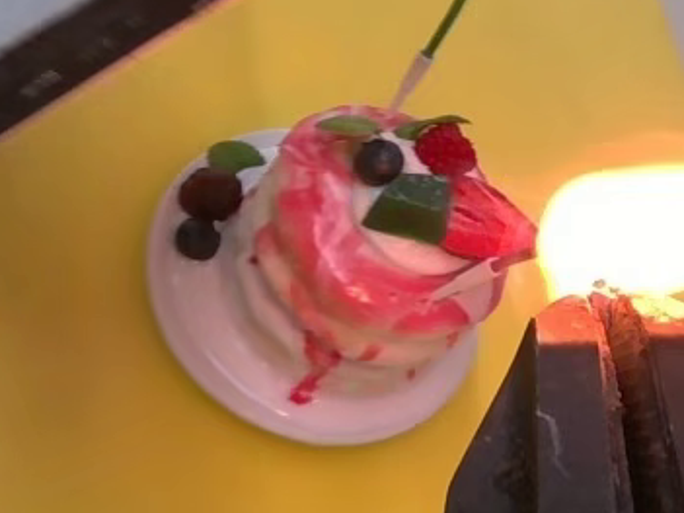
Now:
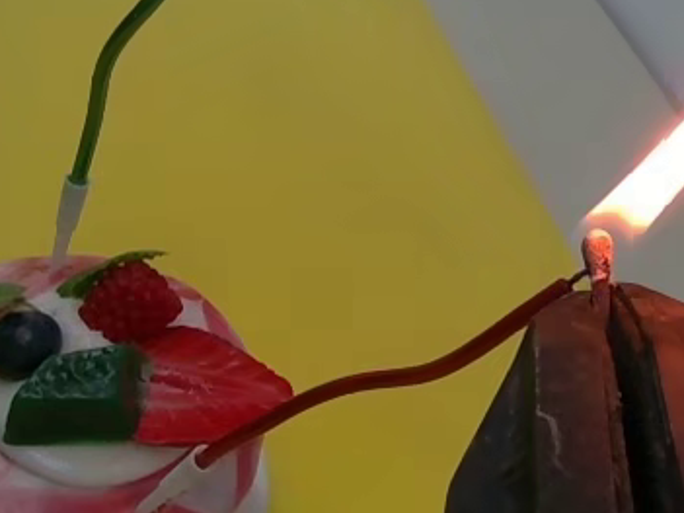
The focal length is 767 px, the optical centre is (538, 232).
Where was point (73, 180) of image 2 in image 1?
[424, 53]
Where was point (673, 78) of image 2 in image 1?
out of view
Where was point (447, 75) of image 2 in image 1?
[653, 29]
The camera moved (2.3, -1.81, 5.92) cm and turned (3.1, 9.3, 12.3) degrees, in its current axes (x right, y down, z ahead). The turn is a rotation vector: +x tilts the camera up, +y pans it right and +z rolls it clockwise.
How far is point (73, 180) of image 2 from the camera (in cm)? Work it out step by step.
Match in image 1: (424, 53)
Lens distortion: small
Without the rotation = (424, 53) rotated by (-3.1, -9.3, -12.3) degrees = (262, 132)
Disparity in x = 262 − 73 = 189 px
Pixels from centre = 262 − 538 = -276 px
Depth = (focal length × move right − pixels from centre × move ahead) ÷ disparity = (767 × 2.3 − (-276) × 5.92) ÷ 189 = (1764.1 − (-1633.92)) ÷ 189 = 3398.02 ÷ 189 = 18.0 cm
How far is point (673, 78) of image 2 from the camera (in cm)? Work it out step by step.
Match in image 1: out of view, so can't triangulate
Estimated depth ≈ 73.1 cm
